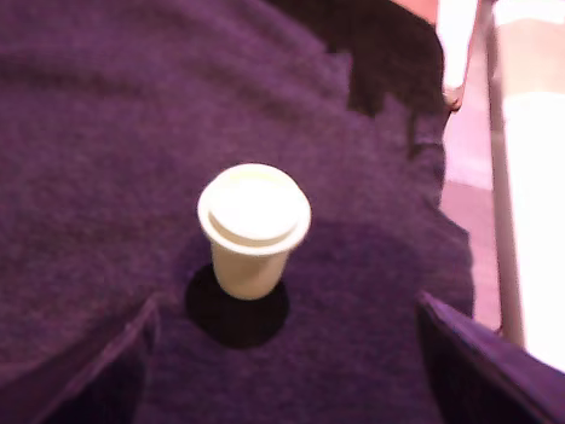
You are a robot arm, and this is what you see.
Find the distance between the spot at pixel 315,228 and the camera.
(A) 439 millimeters
(B) 224 millimeters

(B) 224 millimeters

Looking at this photo, what's the depth of the spot at pixel 166,340?
(A) 185 millimeters
(B) 103 millimeters

(A) 185 millimeters

Guess how far the spot at pixel 23,9 is from the lens.
(A) 174 millimeters
(B) 275 millimeters

(B) 275 millimeters

what is distance of the spot at pixel 378,32 to the camera
(A) 321 millimeters
(B) 639 millimeters

(A) 321 millimeters

please estimate depth for the spot at pixel 203,375
(A) 179 millimeters
(B) 127 millimeters

(A) 179 millimeters

Please verify whether the lens is less than 100 millimeters from the spot at pixel 237,155.
(A) No
(B) Yes

(A) No

What distance separates the spot at pixel 415,228 from the camera?
(A) 109 millimeters
(B) 75 millimeters
(C) 228 millimeters
(D) 158 millimeters

(C) 228 millimeters

Length of the straight line joining the spot at pixel 237,155 and the spot at pixel 23,9?
(A) 265 millimeters
(B) 39 millimeters
(C) 140 millimeters
(D) 74 millimeters

(C) 140 millimeters

